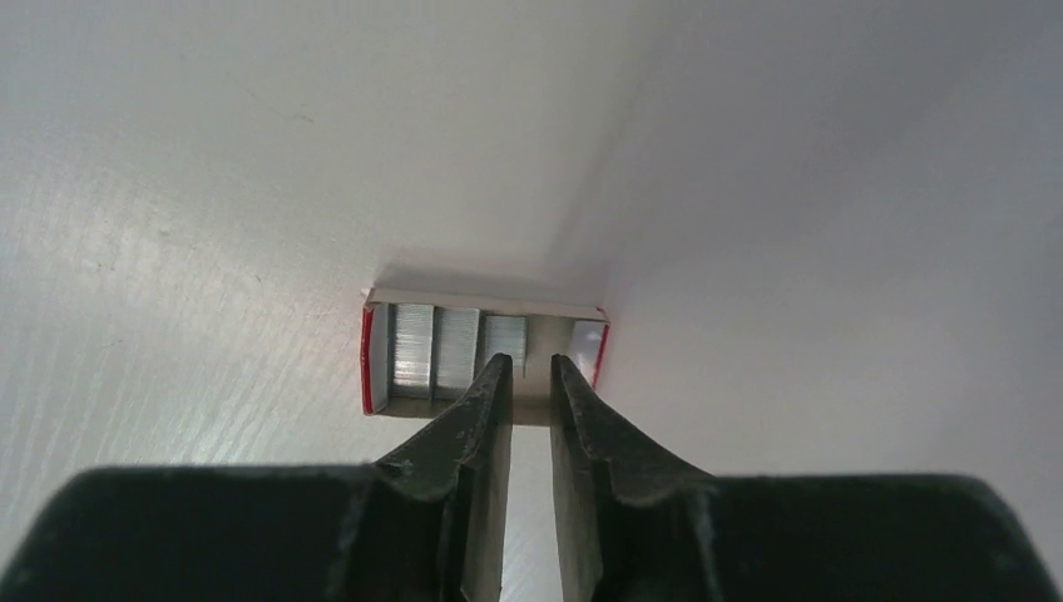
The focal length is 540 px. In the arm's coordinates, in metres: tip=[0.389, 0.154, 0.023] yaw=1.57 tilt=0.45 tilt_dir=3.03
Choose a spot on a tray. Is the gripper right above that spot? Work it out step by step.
Tray: pixel (370, 358)
Going straight down, the gripper lands at: (527, 338)
Gap right in the image ≈ -0.044 m
Gap up in the image ≈ 0.000 m
Image right, in the arm's axes = (cos(yaw), sin(yaw)) = (cos(1.57), sin(1.57)) = (0.001, 1.000)
Image up, in the arm's axes = (-sin(yaw), cos(yaw)) = (-1.000, 0.001)
Move = gap right · image right + gap up · image up = -0.044 · (0.001, 1.000) + 0.000 · (-1.000, 0.001) = (0.000, -0.044) m
Target = tip + move = (0.389, 0.154) + (0.000, -0.044) = (0.389, 0.110) m
Length of the move = √(0.000² + (-0.044)²) = 0.044 m
Lined up (within 0.02 m)? 0.044 ≥ 0.02, so no
